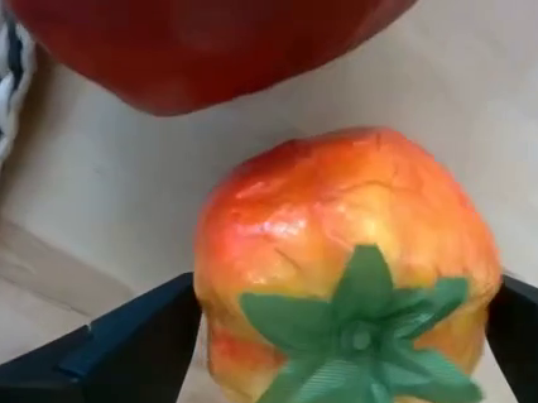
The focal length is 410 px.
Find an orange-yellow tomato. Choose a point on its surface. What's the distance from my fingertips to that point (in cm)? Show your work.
Where the fingertips would meet: at (352, 298), depth: about 10.9 cm
Orange-yellow tomato: at (347, 188), depth: about 7.8 cm
Forward = object depth - fingertip depth = 7.8 - 10.9 = -3.1 cm
Right of the fingertips: about -0.4 cm
Down from the fingertips: about -2.6 cm
Total distance = sqrt(forward^2 + right^2 + down^2) = sqrt((-3.1)^2 + (-0.4)^2 + (-2.6)^2) = 4.1 cm
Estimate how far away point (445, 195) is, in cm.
8.5
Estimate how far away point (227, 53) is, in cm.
7.4
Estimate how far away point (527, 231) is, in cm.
14.5
